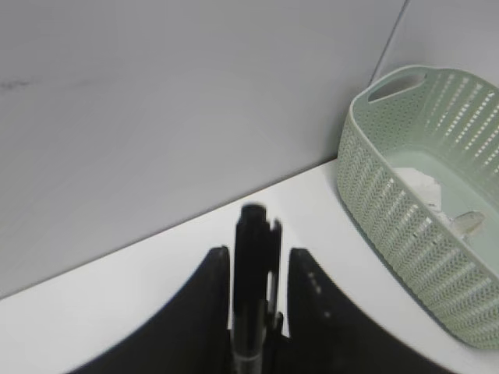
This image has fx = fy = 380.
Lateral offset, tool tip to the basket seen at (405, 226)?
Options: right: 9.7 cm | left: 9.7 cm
right: 9.7 cm
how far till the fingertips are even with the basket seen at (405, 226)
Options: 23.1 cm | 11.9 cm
11.9 cm
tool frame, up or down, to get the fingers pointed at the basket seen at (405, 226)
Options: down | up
down
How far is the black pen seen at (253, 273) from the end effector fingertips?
1.1 cm
